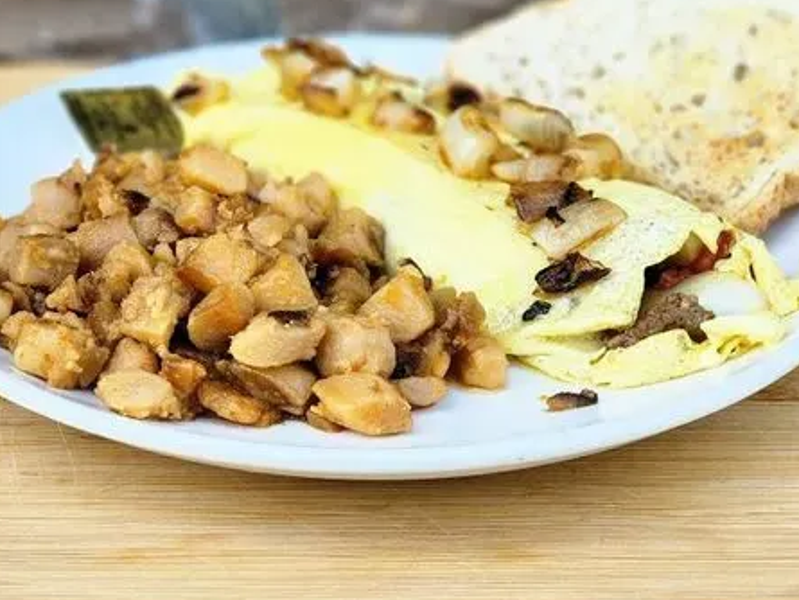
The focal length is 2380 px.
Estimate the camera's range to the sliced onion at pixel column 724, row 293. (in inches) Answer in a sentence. The sliced onion at pixel column 724, row 293 sits about 24.5 in away.
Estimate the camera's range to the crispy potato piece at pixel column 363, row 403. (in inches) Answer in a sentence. Its depth is about 22.3 in.
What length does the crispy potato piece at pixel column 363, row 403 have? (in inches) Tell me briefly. close to 1.0 in
